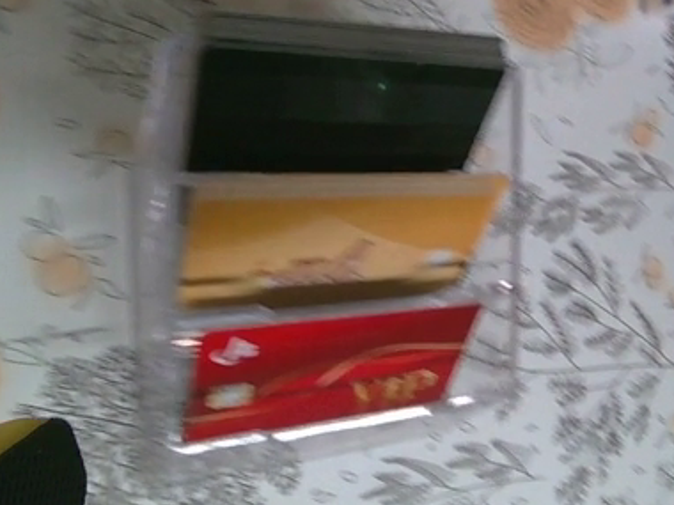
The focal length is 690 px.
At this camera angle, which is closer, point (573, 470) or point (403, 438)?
point (403, 438)

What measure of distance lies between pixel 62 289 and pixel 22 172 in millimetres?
36

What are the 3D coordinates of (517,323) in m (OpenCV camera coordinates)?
(0.070, 0.027, 0.267)

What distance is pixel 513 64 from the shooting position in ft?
0.903

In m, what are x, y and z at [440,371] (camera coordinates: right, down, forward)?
(0.033, 0.038, 0.223)

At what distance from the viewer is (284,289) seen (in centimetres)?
19.5

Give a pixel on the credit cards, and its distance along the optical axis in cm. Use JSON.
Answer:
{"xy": [316, 371], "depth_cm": 20.1}

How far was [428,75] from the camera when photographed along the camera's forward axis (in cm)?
17.7

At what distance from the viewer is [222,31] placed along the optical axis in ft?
0.514

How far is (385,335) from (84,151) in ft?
0.349

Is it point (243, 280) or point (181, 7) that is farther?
point (181, 7)

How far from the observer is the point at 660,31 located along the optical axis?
0.308 m

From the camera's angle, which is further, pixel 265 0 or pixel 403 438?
pixel 403 438

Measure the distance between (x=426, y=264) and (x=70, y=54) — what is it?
126 mm

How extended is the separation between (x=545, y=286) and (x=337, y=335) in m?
0.115

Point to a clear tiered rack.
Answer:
[165, 211]

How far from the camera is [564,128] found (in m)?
0.282

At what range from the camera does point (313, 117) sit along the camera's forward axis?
0.580 ft

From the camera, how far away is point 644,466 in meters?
0.286
